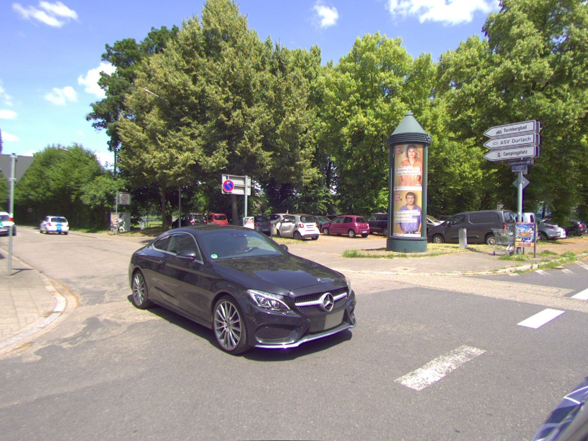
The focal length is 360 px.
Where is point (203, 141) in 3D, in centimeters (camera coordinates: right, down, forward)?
(-500, -418, 1986)

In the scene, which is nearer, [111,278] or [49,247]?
[111,278]

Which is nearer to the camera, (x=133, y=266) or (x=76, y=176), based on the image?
(x=133, y=266)

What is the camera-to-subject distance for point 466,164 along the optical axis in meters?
39.8

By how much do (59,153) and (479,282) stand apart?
1839 inches

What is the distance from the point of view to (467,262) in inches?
469

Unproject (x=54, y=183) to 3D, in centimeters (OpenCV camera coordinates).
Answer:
(-2513, -377, 3743)

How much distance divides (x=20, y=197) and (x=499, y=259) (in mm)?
67792

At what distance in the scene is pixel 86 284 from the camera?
8.28 metres

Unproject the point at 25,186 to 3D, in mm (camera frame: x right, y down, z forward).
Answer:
(-38295, -4649, 50658)

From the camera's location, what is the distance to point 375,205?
31647 millimetres

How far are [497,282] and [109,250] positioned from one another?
13.9 meters

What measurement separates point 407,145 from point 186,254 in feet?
36.8

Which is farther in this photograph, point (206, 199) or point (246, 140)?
point (206, 199)

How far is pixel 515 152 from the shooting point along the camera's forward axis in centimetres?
1380

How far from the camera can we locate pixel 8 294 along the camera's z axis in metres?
6.90

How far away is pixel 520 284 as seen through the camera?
28.7 feet

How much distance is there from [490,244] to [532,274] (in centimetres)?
715

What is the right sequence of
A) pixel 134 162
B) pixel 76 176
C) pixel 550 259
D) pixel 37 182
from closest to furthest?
pixel 550 259, pixel 134 162, pixel 76 176, pixel 37 182

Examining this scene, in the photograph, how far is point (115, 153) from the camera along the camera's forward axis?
3239 centimetres

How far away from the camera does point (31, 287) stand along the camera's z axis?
7599 millimetres

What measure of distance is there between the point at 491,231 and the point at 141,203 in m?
34.6

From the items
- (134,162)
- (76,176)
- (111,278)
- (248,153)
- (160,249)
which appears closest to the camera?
(160,249)
